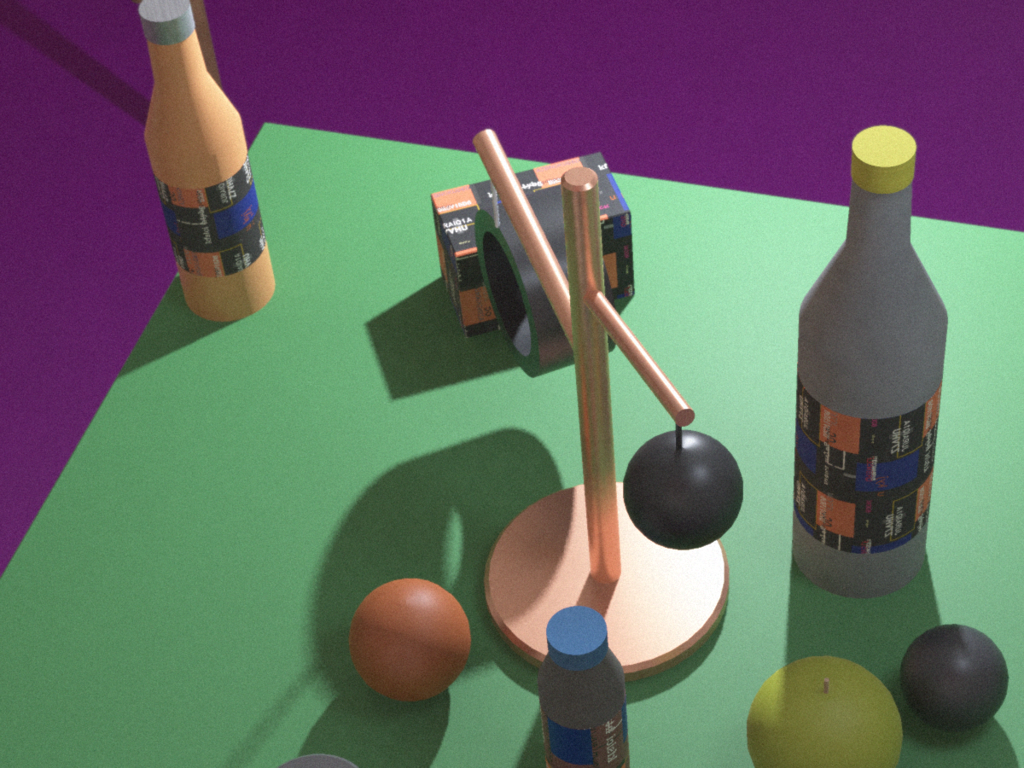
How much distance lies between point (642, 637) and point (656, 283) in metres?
0.296

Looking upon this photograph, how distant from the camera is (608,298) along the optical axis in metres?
1.231

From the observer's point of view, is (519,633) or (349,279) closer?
(519,633)

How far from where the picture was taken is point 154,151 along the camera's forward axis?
133.3 centimetres

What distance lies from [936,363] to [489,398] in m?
0.337

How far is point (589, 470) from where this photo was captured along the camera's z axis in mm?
1168

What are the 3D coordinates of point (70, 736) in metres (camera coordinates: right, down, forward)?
(-0.244, 0.195, 1.208)

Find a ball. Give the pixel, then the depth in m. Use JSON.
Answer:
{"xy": [954, 677], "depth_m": 1.129}

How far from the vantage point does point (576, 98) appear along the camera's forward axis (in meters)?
2.571

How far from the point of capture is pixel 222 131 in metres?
1.328

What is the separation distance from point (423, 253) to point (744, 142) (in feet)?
3.622

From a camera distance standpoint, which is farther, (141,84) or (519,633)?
(141,84)

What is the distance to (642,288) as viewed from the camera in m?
1.418

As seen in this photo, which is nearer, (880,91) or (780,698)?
(780,698)

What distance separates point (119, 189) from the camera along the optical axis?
2519 millimetres

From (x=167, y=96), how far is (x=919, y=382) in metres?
0.489

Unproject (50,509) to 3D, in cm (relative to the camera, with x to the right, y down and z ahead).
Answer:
(-28.0, 7.6, 132.4)

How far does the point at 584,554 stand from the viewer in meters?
1.251
